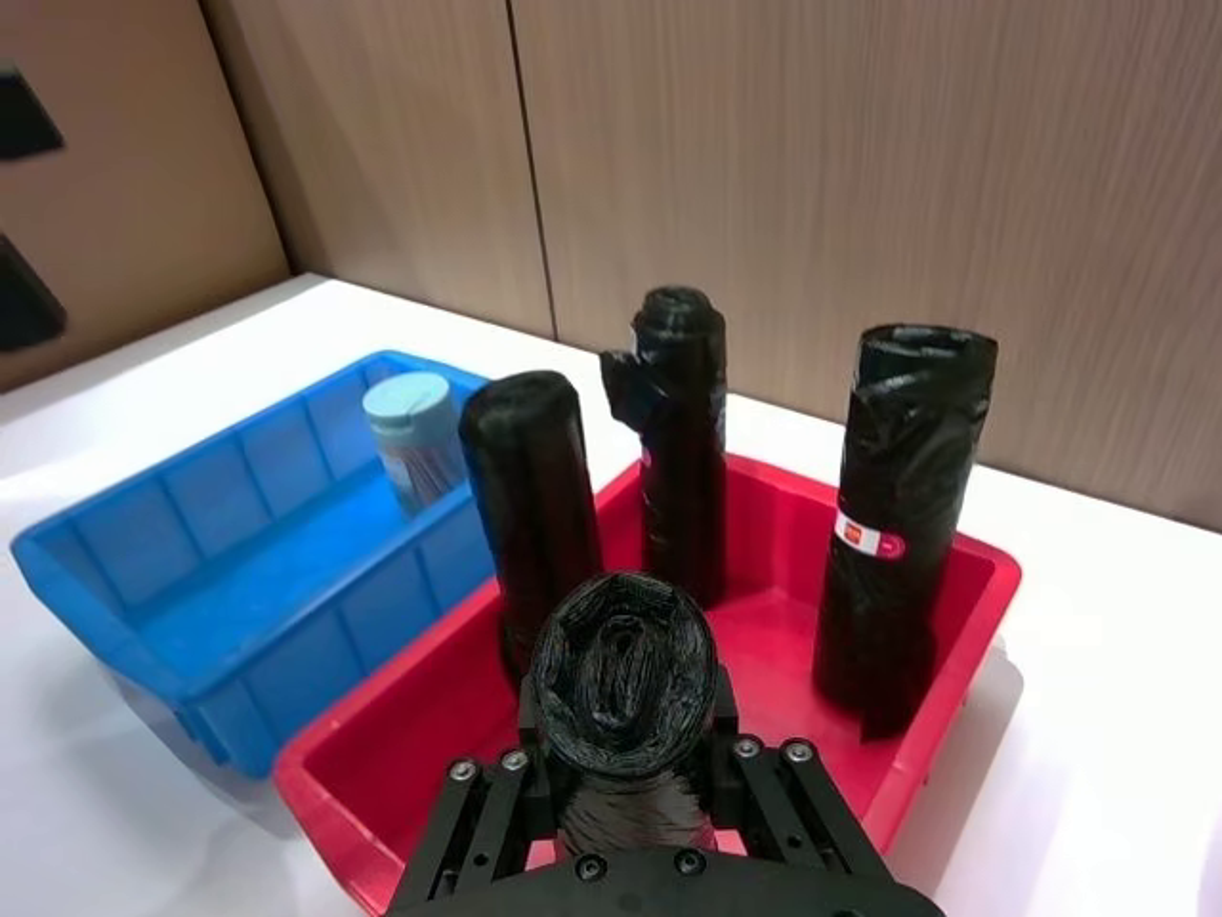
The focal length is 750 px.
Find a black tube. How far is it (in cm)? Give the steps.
Position in the image: (919, 402)
Opposite edges: (836, 520), (951, 541)
Size in the image = sqrt((951 - 836)^2 + (541 - 520)^2) = 117 px
Physical size: about 4.2 cm
Distance from the camera = focal length * physical size / size in the image = 750 * 4.2 / 117 = 26.9 cm
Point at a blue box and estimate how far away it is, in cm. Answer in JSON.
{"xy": [249, 574], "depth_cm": 43.7}
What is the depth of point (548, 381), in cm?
25.3
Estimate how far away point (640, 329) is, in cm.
31.5
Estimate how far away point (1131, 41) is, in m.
0.323
